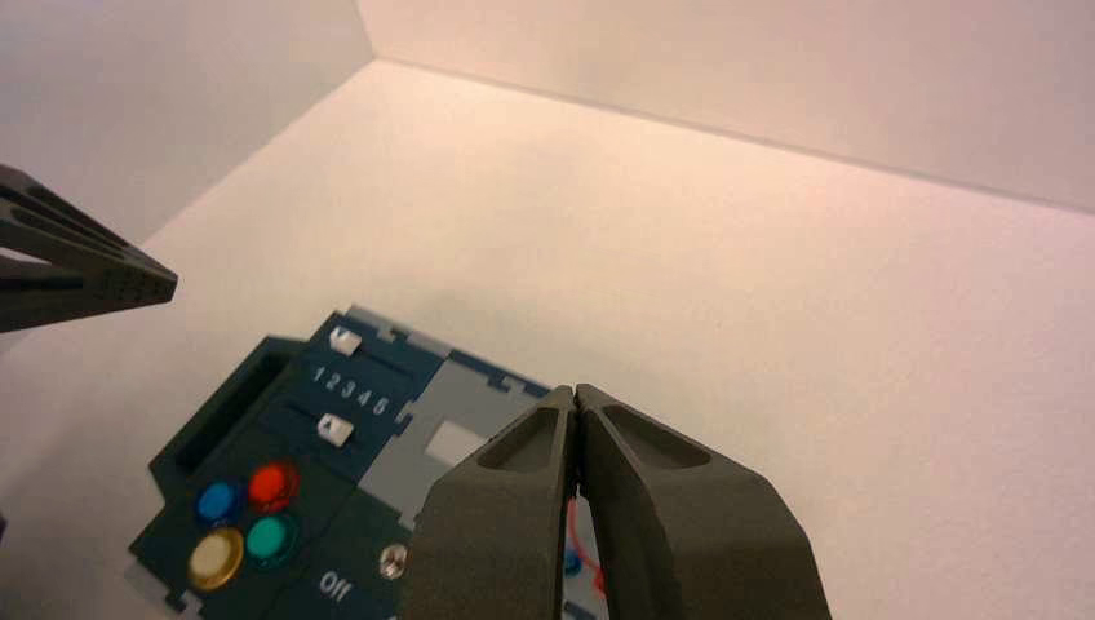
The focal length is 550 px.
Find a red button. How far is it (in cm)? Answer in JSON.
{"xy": [275, 481], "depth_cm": 33.7}
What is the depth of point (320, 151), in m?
0.711
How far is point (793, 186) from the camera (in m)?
0.537
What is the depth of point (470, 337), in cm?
49.0
